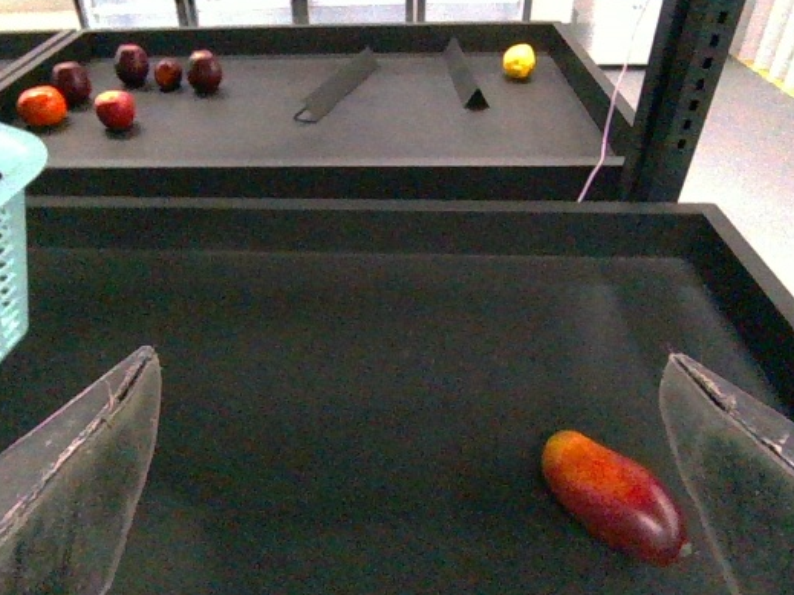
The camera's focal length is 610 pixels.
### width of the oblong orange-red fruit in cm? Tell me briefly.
The true width of the oblong orange-red fruit is 6.7 centimeters.

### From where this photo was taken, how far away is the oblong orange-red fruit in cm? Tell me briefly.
From where the picture was taken, the oblong orange-red fruit is about 46.8 centimeters away.

